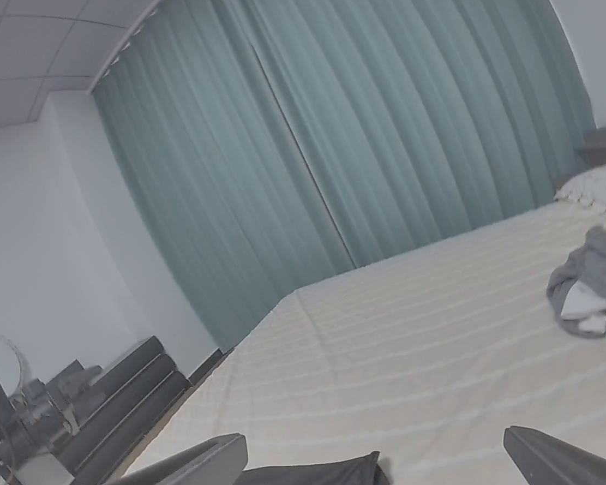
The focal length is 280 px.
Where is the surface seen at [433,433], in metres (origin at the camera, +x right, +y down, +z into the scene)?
(0.197, 0.299, 0.347)

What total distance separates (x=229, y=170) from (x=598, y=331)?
212.7 centimetres

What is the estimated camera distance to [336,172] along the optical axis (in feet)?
5.753

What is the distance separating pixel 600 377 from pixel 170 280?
2.853m

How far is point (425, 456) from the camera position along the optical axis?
31.7cm

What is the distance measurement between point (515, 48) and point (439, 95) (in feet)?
1.693

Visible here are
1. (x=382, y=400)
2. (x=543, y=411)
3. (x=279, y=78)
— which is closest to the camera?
(x=543, y=411)

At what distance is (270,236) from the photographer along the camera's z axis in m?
2.074

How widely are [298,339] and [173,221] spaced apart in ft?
6.086

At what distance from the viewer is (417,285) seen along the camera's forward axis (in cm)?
92.8

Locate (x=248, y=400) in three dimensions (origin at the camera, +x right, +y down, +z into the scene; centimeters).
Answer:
(-17.4, 44.3, 74.8)

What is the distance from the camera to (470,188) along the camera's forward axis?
1.445 m

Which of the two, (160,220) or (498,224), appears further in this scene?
(160,220)

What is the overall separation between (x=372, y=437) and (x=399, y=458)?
0.074 meters

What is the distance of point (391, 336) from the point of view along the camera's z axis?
697 mm

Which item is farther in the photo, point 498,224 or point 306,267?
point 306,267

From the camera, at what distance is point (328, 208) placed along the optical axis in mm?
1837

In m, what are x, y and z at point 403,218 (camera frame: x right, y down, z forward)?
(0.600, -0.157, 1.657)

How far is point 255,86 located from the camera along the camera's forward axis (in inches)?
71.02

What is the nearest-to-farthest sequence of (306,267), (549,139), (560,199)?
1. (560,199)
2. (549,139)
3. (306,267)

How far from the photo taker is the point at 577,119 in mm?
1085

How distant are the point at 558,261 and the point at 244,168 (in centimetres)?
187.3
